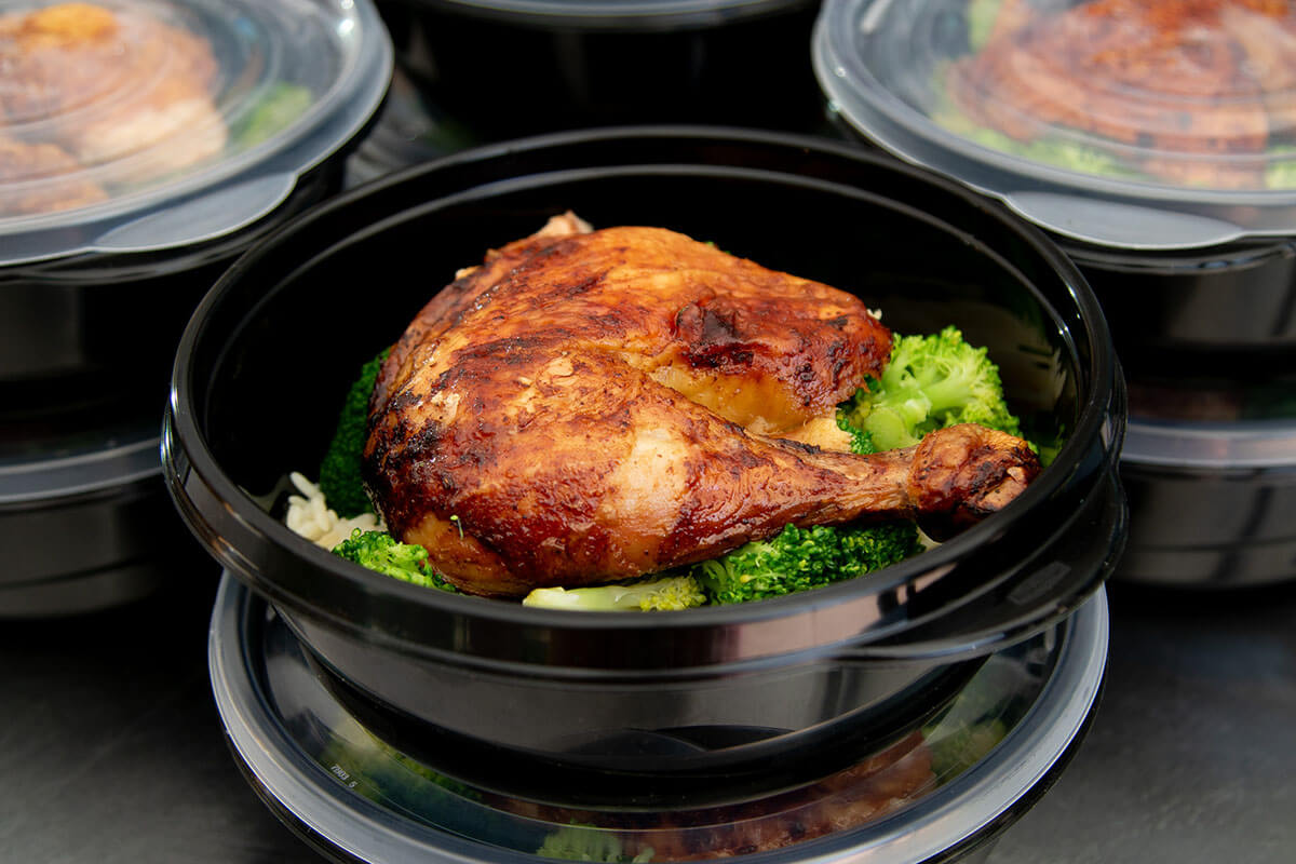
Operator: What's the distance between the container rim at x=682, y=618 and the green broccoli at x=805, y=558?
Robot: Approximately 0.059 m.
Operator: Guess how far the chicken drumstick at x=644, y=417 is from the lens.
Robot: Approximately 0.354 m.
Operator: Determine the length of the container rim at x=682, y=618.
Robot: Approximately 0.172 m.
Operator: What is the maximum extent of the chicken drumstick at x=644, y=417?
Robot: Approximately 0.133 m.
